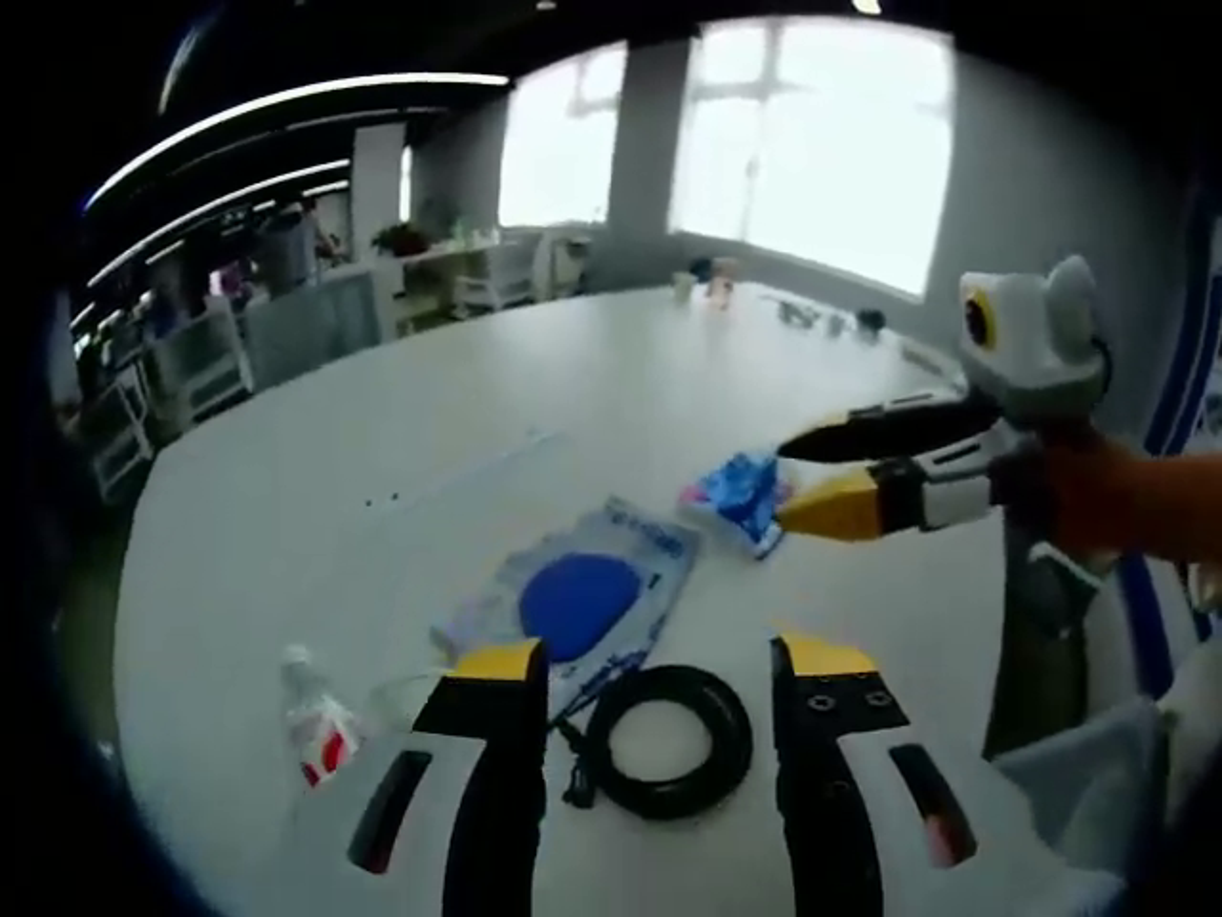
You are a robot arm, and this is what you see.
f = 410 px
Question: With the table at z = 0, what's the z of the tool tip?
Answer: 161 mm

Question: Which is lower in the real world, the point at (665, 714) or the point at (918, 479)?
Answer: The point at (665, 714)

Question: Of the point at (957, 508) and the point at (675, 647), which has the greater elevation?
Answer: The point at (957, 508)

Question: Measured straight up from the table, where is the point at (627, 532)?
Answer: 15 mm

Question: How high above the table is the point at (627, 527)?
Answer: 16 mm

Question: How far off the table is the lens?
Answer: 275 mm

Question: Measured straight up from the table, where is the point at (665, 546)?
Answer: 16 mm

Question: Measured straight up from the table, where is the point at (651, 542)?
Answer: 16 mm

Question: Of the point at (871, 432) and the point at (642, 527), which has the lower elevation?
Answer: The point at (642, 527)

